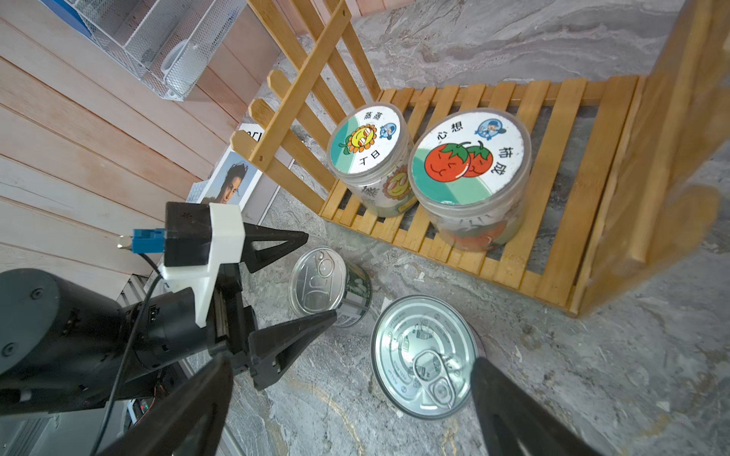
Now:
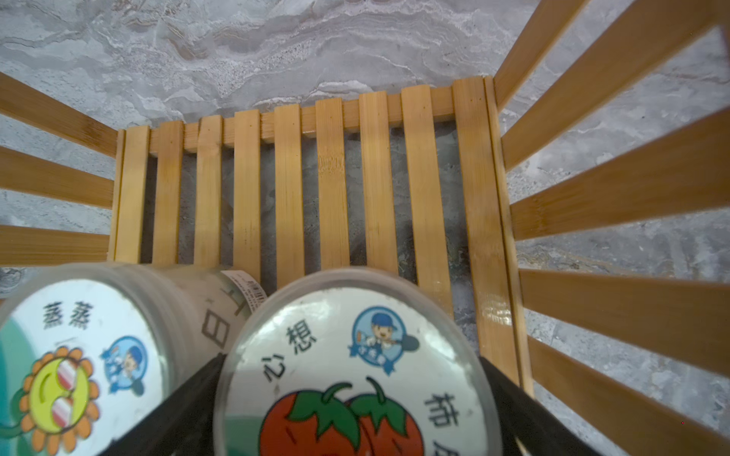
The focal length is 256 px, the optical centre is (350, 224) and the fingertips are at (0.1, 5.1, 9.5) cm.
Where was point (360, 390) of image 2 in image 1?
[473, 144]
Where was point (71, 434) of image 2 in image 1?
[362, 147]
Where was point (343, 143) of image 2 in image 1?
[506, 106]
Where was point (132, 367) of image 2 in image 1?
[389, 131]
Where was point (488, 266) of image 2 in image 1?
[585, 191]
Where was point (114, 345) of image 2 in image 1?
[385, 125]
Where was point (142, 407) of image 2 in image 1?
[388, 143]
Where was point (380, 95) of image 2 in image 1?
[544, 82]
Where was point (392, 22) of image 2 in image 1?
[579, 44]
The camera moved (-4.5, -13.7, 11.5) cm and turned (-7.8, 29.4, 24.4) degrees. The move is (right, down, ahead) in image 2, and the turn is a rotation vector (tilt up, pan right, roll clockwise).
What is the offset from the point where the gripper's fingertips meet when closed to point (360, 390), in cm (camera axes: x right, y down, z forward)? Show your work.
In image 1: (473, 144)
Lens distortion: small
With the camera's turn undone = (473, 144) rotated by (7.8, -29.4, -24.4) degrees = (290, 95)
Parallax in y = 95 − 390 = -295 px
Pixels from centre = 95 − 224 = -129 px
Depth = (focal length × move down − pixels from centre × move ahead) ÷ parallax = (256 × (-13.7) − (-129) × 11.5) ÷ (-295) = (-3507.2 − (-1483.5)) ÷ (-295) = -2023.7 ÷ (-295) = 6.9 cm
Right of the camera ≈ 0.3 cm
Down from the camera ≈ 4.2 cm
Offset = (right, down, depth) − fingertips = (0.3, 4.2, 6.9) − (0.1, 5.1, 9.5) = (0.2, -0.9, -2.6) cm
Is that point where the fingertips would close? no
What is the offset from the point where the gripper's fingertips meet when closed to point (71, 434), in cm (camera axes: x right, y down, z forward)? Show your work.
In image 1: (362, 147)
Lens distortion: small, but non-square pixels can throw off triangulation
Estimated depth ≈ 8.5 cm
Right of the camera ≈ -9.3 cm
Down from the camera ≈ 6.5 cm
Offset = (right, down, depth) − fingertips = (-9.3, 6.5, 8.5) − (0.1, 5.1, 9.5) = (-9.4, 1.4, -1.0) cm
Is that point where the fingertips would close? no
